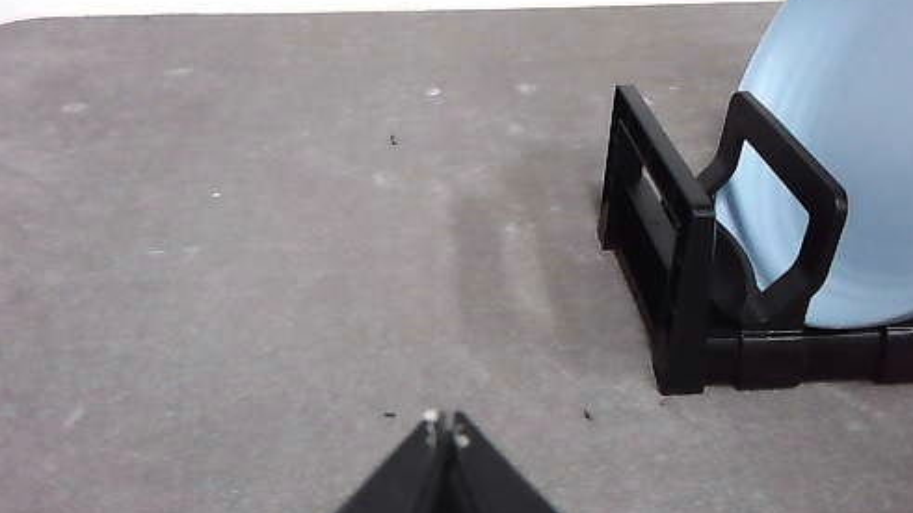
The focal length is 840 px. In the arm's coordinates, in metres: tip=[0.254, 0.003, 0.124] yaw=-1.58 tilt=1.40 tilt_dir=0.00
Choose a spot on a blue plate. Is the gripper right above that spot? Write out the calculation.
Blue plate: at (897, 140)
Where the gripper would land: below the picture
Gap right in the picture ≈ 0.184 m
Gap up in the picture ≈ 0.226 m
Picture right, in the arm's axes = (cos(yaw), sin(yaw)) = (cos(-1.58), sin(-1.58)) = (-0.009, -1.000)
Picture up, in the arm's axes = (-sin(yaw), cos(yaw)) = (1.000, -0.009)
Move = gap right × picture right + gap up × picture up = 0.184 × (-0.009, -1.000) + 0.226 × (1.000, -0.009) = (0.224, -0.186) m
Goal = tip + move = (0.254, 0.003) + (0.224, -0.186) = (0.478, -0.183) m
Length of the move = √(0.224² + (-0.186)²) = 0.291 m
Lined up (within 0.02 m)? 0.291 ≥ 0.02, so no
